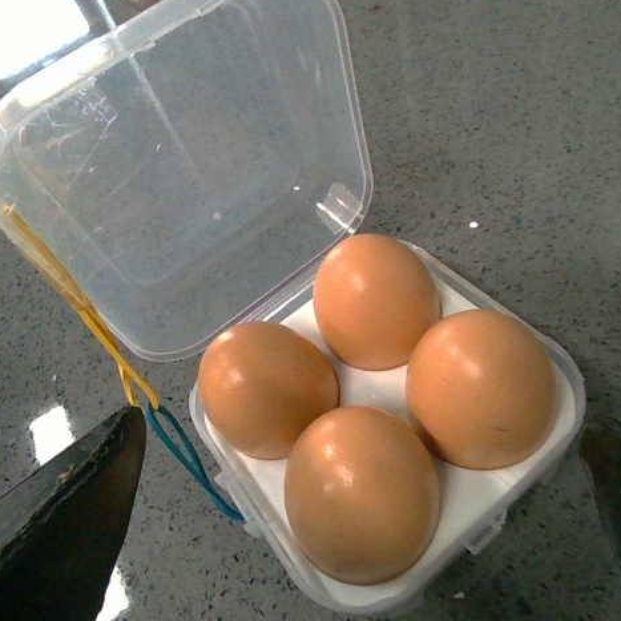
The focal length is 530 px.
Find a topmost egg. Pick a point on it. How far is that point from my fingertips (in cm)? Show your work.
Where the fingertips would meet: pixel (353, 427), depth ~ 10.0 cm
Topmost egg: pixel (378, 302), depth ~ 18.2 cm
Forward = object depth - fingertip depth = 18.2 - 10.0 = 8.2 cm
Right of the fingertips ~ 1.5 cm
Down from the fingertips ~ -2.5 cm
Distance = sqrt(forward**2 + right**2 + down**2) = sqrt(8.2**2 + 1.5**2 + (-2.5)**2) = 8.7 cm
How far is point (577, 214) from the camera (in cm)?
23.9
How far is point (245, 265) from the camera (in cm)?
25.2
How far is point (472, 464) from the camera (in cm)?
15.3
